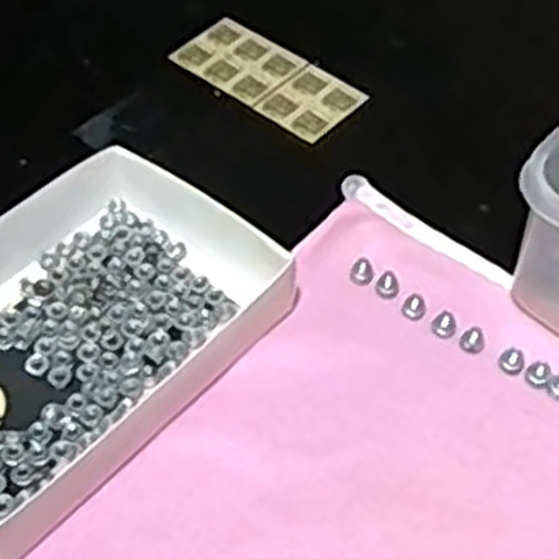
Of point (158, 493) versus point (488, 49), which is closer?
point (158, 493)

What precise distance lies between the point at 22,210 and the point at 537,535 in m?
0.308

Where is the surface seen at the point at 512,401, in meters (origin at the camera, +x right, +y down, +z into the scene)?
(0.118, 0.063, 0.496)

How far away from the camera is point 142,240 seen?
55.0 cm

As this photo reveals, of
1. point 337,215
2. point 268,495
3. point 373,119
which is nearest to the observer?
point 268,495

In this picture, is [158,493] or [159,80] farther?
[159,80]

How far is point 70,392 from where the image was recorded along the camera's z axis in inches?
18.92

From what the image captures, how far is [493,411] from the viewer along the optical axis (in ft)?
1.614

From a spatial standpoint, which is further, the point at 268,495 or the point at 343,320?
the point at 343,320

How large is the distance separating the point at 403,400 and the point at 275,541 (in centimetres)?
10.4

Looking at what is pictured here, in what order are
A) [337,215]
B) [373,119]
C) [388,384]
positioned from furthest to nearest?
[373,119], [337,215], [388,384]

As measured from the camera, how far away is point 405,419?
19.19 inches

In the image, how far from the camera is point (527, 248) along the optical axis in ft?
1.714

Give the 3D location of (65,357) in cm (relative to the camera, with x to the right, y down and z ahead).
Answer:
(-11.0, 4.0, 49.5)

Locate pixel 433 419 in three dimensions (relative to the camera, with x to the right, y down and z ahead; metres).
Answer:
(0.077, 0.071, 0.488)

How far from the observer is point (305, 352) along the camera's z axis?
0.508m

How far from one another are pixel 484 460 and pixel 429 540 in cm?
5.4

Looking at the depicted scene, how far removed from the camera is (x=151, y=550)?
429 mm

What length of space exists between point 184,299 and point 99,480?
121mm

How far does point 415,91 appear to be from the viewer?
2.131 feet

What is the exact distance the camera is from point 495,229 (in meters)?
0.572

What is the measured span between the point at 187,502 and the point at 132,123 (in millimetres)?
272

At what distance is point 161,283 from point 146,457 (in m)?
0.111
